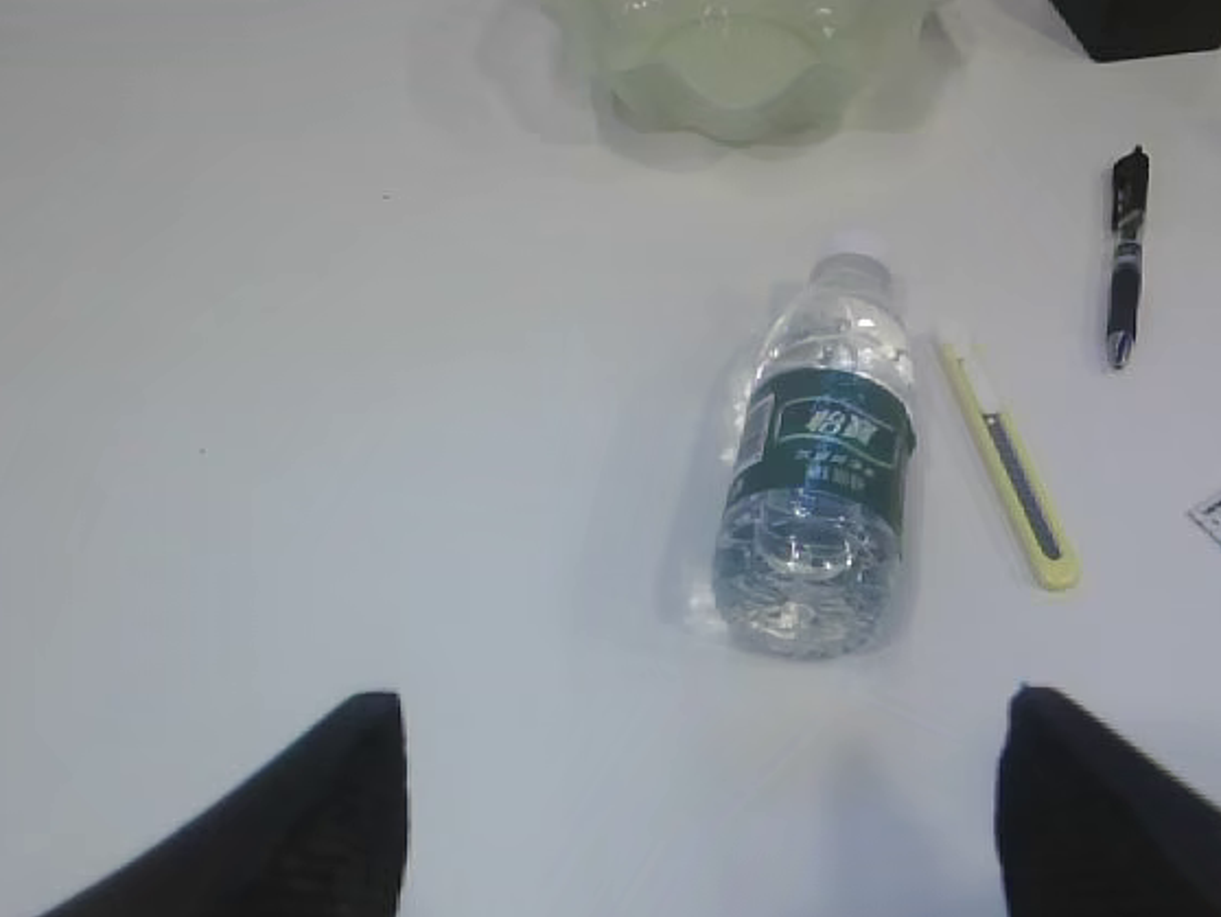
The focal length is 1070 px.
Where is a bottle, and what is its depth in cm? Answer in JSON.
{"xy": [808, 552], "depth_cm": 33.5}
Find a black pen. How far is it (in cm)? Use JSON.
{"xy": [1130, 173], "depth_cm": 51.0}
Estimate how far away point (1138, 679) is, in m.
0.363
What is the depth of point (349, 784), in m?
0.101
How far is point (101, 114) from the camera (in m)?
0.570
